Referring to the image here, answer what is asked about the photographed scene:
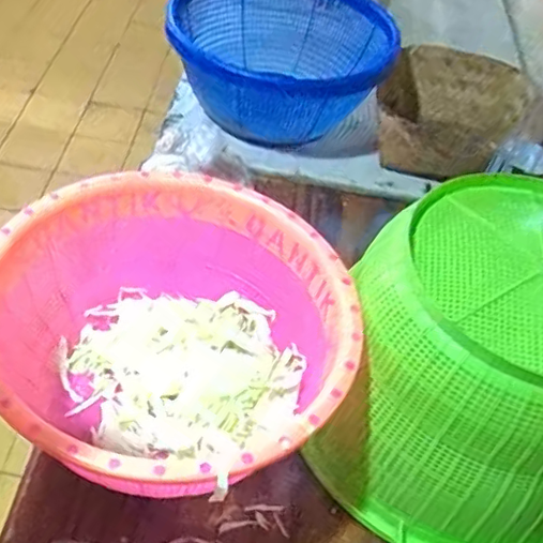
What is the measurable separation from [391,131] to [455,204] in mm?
319

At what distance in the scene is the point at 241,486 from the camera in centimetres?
57.6

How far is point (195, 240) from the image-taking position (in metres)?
0.660

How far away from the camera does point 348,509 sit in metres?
0.574

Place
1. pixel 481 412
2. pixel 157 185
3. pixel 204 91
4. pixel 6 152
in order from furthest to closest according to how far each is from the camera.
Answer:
1. pixel 6 152
2. pixel 204 91
3. pixel 157 185
4. pixel 481 412

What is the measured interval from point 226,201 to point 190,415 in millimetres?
209

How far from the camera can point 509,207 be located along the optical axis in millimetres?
595

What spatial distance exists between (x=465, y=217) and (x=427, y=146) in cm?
30.9

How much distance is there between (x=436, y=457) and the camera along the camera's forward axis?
0.513m

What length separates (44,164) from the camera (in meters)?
1.922

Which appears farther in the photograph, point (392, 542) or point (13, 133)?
point (13, 133)

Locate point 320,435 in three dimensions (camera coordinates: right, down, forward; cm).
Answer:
(4.6, 15.5, 60.3)

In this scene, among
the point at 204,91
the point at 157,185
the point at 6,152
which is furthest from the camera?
the point at 6,152

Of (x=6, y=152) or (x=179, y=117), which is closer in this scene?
(x=179, y=117)

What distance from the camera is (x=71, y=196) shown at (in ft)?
1.944

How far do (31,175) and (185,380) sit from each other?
4.736ft

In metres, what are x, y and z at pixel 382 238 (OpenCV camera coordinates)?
(0.096, -0.028, 0.576)

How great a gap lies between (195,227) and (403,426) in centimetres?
28.4

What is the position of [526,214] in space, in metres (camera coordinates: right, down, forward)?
(0.224, -0.049, 0.595)

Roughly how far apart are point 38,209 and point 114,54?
6.576 ft

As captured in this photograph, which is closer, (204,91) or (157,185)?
(157,185)

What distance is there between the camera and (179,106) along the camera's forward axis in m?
0.940

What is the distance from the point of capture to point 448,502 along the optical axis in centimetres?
52.9
